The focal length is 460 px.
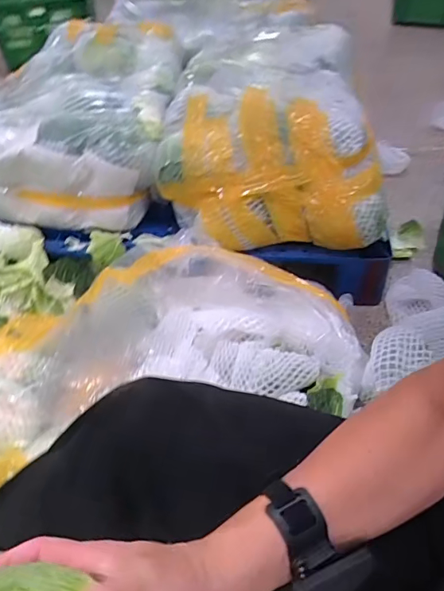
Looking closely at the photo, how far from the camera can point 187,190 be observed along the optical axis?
0.934 meters

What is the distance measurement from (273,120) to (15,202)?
610 mm

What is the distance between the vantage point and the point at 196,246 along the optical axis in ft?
2.846

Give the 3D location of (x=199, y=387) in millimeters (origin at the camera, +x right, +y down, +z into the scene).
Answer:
(-29, 116, 584)

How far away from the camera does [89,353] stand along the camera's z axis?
0.891 metres

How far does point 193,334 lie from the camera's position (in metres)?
0.820

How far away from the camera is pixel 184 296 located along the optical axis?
35.43 inches

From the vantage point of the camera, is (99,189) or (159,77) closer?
(99,189)

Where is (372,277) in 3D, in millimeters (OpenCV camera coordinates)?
(369, -44, 1130)

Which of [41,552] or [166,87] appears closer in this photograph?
[41,552]

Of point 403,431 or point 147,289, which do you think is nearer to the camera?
point 403,431

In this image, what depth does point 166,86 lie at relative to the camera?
1.199 metres

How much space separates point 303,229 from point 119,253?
40.8 centimetres

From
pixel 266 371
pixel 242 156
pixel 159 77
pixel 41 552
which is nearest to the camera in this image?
pixel 41 552

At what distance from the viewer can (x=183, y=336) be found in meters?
0.816

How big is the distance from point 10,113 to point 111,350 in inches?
22.25

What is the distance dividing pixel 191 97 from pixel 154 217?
28.3cm

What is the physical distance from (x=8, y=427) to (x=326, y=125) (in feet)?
2.578

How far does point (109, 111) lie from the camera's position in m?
1.044

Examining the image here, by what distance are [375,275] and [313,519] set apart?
2.838ft

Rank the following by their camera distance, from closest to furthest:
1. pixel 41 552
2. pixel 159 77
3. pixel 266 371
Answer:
pixel 41 552 < pixel 266 371 < pixel 159 77

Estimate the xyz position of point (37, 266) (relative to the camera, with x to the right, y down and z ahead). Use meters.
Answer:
(-0.399, -0.063, 0.999)

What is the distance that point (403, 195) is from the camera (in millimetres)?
1445
